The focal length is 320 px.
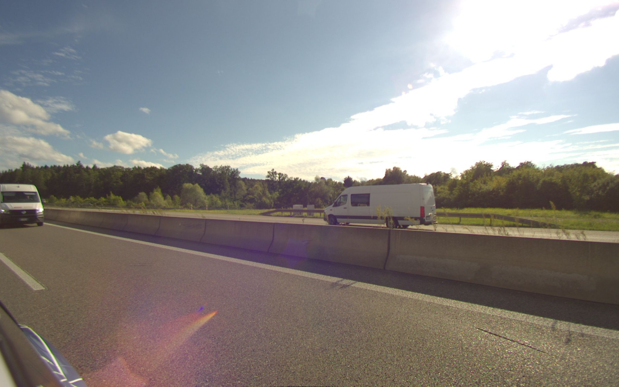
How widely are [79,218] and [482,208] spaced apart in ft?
79.1

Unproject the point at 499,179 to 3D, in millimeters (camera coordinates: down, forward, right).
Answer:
(-2015, 50475, 30521)

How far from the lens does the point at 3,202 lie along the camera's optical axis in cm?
1948

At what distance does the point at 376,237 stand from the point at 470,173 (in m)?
51.5

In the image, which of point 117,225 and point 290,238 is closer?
point 290,238

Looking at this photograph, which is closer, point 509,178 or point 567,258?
point 567,258

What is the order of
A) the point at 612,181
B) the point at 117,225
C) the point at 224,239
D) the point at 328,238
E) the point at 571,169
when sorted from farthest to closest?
the point at 571,169
the point at 612,181
the point at 117,225
the point at 224,239
the point at 328,238

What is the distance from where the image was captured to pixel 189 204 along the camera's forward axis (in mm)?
71646

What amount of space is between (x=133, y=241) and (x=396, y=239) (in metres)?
9.62

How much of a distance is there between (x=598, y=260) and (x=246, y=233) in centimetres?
786

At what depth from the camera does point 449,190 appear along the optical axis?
16561 millimetres

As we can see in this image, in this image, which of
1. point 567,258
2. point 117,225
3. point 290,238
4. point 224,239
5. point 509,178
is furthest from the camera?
point 509,178

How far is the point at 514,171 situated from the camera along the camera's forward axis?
44985 mm

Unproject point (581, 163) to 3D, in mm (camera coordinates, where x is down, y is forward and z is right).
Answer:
(-3313, 37891, 32607)

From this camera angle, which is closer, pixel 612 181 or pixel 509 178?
pixel 612 181

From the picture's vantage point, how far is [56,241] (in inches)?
472

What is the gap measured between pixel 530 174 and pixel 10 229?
2020 inches

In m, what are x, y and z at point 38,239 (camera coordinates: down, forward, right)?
(1.82, 12.86, -10.65)

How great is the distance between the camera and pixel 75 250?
380 inches

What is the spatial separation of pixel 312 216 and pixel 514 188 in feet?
106

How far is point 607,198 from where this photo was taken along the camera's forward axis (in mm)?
31285

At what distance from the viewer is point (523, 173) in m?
44.7

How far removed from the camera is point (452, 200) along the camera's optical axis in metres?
16.4
